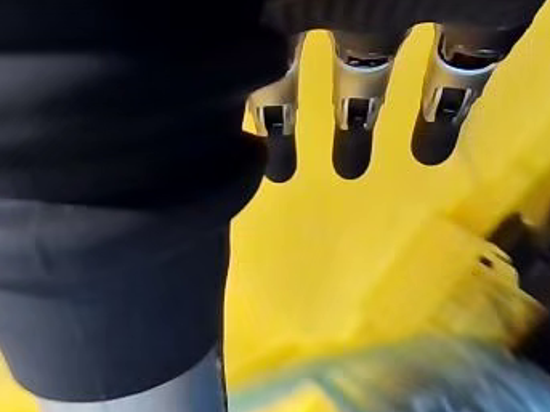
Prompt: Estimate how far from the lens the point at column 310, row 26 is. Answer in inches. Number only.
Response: 3.5

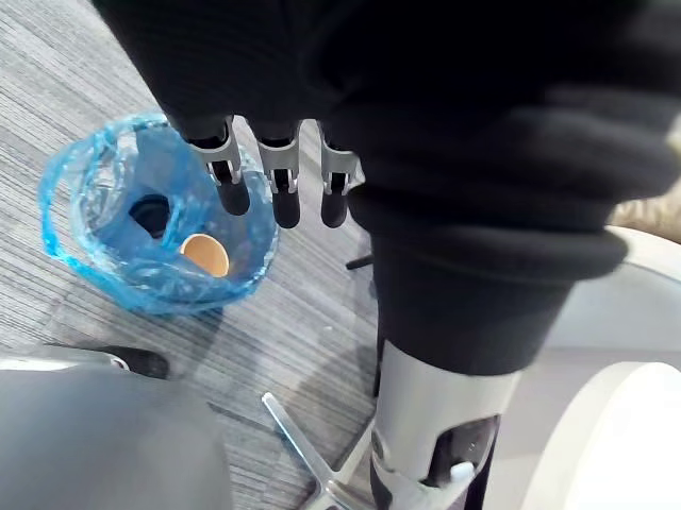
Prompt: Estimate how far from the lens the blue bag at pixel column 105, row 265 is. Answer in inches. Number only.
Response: 13.1

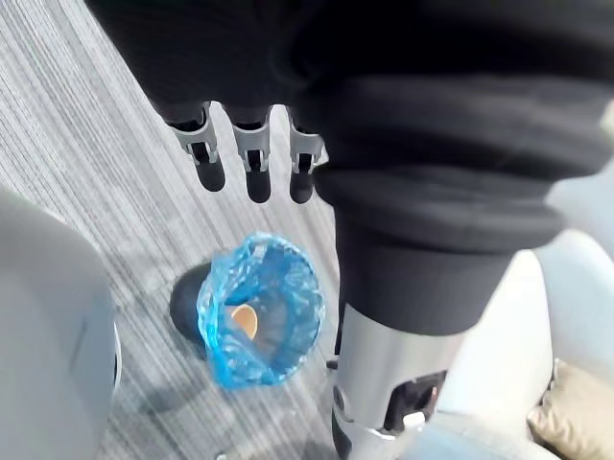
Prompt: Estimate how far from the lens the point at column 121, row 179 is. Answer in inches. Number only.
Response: 21.2

